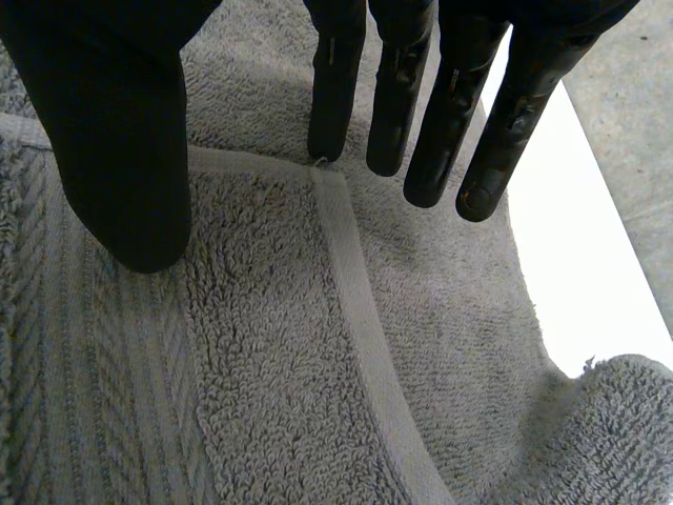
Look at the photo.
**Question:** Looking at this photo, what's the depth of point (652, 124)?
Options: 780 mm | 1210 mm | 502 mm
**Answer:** 502 mm

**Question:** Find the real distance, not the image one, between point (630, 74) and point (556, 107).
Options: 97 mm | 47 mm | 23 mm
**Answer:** 97 mm

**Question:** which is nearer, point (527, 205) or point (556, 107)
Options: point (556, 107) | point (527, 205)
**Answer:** point (527, 205)

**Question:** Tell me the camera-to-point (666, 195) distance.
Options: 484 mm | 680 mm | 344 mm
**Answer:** 484 mm

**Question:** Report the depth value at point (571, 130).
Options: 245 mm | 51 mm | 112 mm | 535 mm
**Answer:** 535 mm

